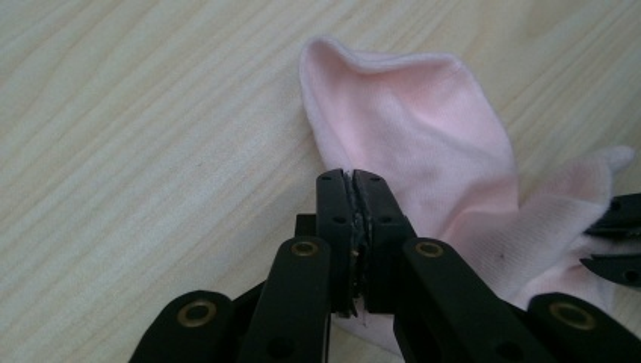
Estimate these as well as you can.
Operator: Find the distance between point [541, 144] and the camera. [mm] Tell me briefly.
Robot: Roughly 122mm from the viewpoint.
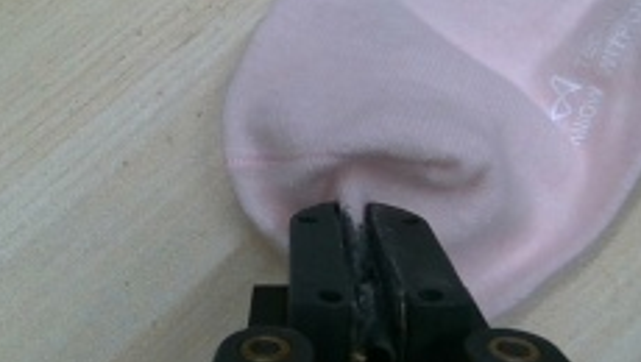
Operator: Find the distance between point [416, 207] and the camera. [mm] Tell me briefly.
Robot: Roughly 95mm from the viewpoint.
